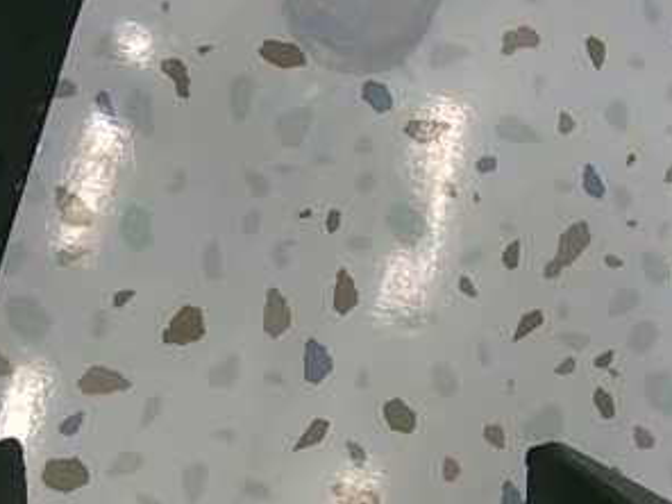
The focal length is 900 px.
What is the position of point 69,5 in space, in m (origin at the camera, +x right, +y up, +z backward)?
(-0.116, 0.106, -0.393)

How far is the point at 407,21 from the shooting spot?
37.1 cm

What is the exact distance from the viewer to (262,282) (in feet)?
1.245

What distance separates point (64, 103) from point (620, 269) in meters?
0.253

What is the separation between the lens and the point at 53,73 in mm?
385

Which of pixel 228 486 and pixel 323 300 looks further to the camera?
pixel 323 300

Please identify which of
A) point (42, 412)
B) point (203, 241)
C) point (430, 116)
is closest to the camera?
point (42, 412)

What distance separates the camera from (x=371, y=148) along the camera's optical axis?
40.1cm

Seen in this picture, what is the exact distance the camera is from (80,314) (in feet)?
1.196

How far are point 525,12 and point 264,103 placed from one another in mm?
129

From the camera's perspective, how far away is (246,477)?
14.15 inches

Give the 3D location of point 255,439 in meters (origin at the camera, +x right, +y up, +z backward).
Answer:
(-0.034, -0.078, -0.364)

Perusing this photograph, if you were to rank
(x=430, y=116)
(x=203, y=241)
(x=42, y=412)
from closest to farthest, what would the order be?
(x=42, y=412) < (x=203, y=241) < (x=430, y=116)

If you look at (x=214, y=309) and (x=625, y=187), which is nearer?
(x=214, y=309)

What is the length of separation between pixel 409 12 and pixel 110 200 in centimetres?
14.3

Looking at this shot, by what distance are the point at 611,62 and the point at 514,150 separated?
0.213 ft

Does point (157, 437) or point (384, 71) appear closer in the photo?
point (157, 437)

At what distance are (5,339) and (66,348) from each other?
0.083 ft

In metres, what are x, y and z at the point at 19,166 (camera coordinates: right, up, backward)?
(-0.133, 0.036, -0.373)

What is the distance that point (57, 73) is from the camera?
38.5 cm

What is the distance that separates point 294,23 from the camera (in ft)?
1.342

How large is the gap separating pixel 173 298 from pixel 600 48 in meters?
0.226

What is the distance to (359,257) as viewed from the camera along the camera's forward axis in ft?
1.275
